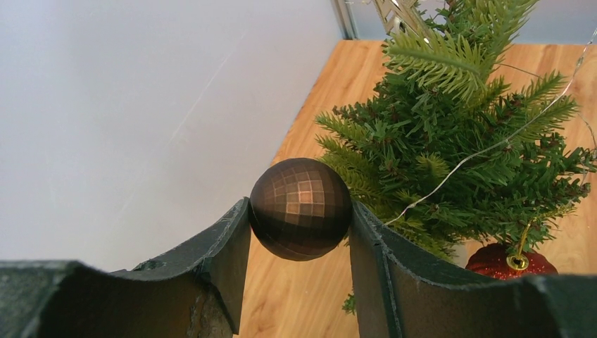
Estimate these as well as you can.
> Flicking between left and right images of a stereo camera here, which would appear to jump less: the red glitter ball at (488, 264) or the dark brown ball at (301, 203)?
the red glitter ball
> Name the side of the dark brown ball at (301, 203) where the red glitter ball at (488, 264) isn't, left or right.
left
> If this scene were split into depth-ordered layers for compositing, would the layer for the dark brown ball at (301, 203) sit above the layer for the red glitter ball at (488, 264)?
yes
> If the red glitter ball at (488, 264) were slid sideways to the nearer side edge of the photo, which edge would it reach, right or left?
right
